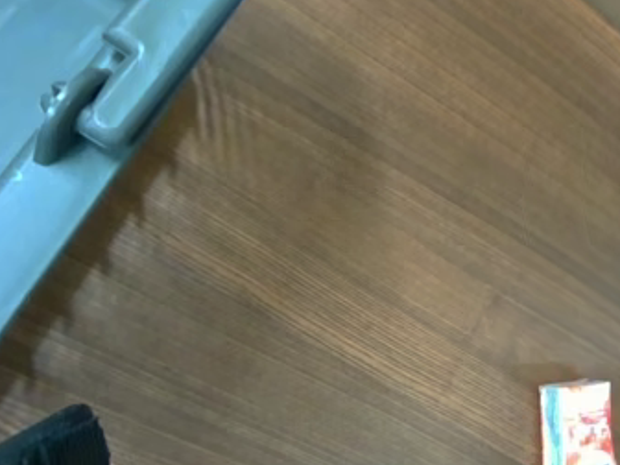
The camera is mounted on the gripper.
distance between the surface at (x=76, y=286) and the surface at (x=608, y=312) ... 16 inches
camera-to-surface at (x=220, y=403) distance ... 15 inches
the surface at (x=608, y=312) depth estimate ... 18 inches
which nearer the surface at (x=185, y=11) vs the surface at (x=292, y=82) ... The surface at (x=185, y=11)
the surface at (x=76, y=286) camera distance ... 15 inches
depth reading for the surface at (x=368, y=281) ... 17 inches
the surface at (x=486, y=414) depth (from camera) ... 17 inches
